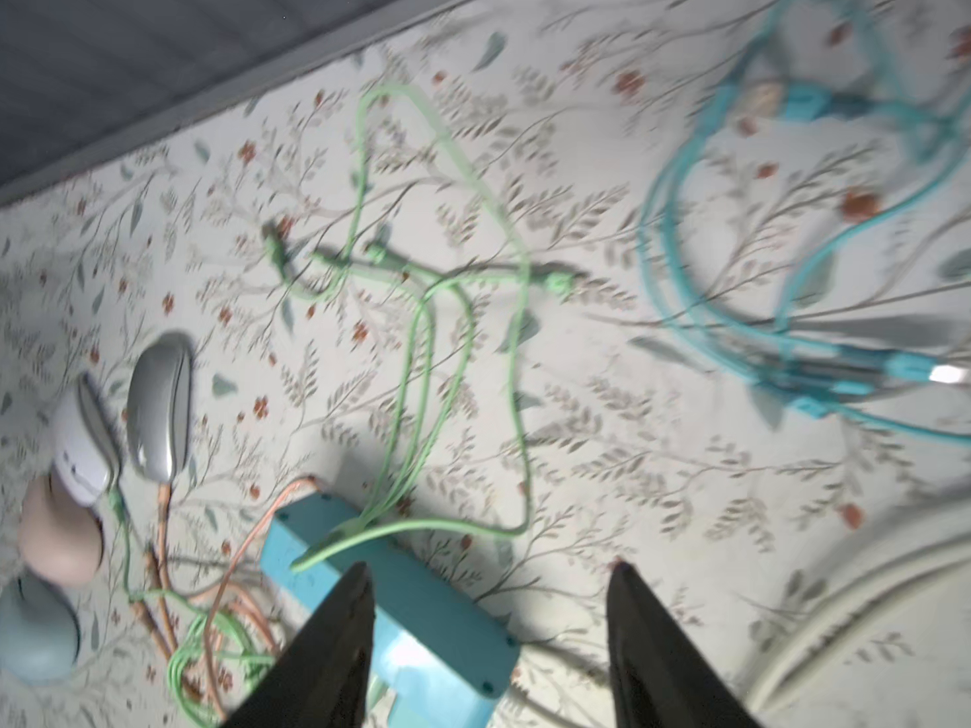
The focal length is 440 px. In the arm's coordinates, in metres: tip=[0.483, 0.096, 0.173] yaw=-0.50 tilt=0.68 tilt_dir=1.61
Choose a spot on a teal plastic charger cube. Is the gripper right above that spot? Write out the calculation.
Teal plastic charger cube: at (445, 653)
Spot straight below the gripper: (609, 469)
Offset right in the image ≈ -0.077 m
Offset up in the image ≈ -0.085 m
Image right, in the arm's axes = (cos(yaw), sin(yaw)) = (cos(-0.50), sin(-0.50)) = (0.878, -0.479)
Image up, in the arm's axes = (-sin(yaw), cos(yaw)) = (0.479, 0.878)
Move = offset right * image right + offset up * image up = -0.077 * (0.878, -0.479) + (-0.085) * (0.479, 0.878) = (-0.108, -0.038) m
New position = tip + move = (0.483, 0.096) + (-0.108, -0.038) = (0.375, 0.058) m
Distance to move = sqrt((-0.108)^2 + (-0.038)^2) = 0.114 m
Lined up (within 0.02 m)? 0.114 >= 0.02, so no
